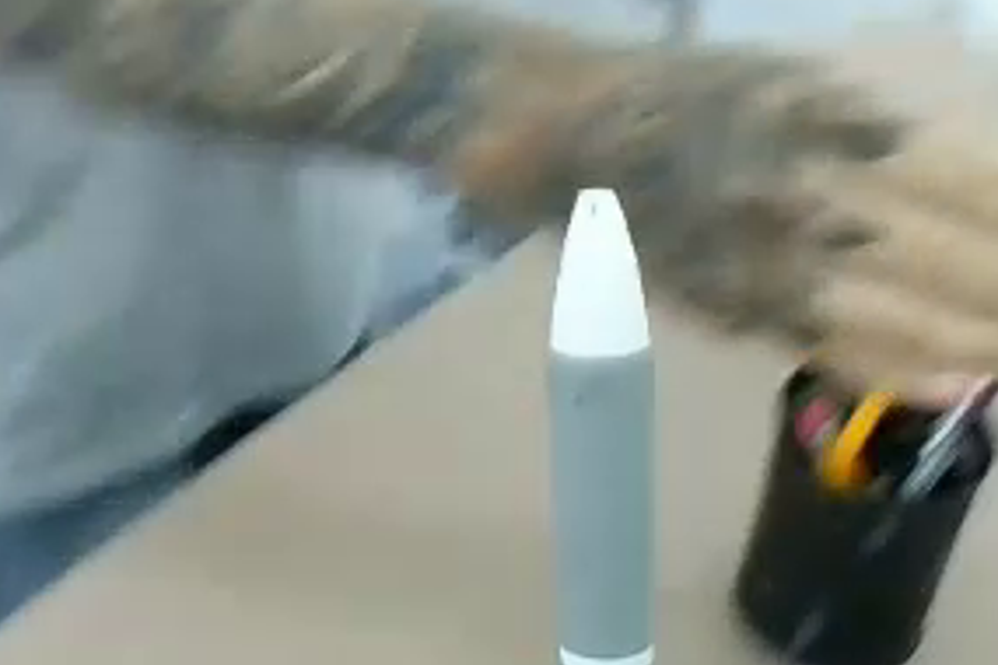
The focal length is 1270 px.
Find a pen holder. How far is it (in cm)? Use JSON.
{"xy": [838, 572], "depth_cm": 44.6}
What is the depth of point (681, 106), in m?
0.38
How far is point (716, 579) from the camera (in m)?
0.52
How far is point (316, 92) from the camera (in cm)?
40.6
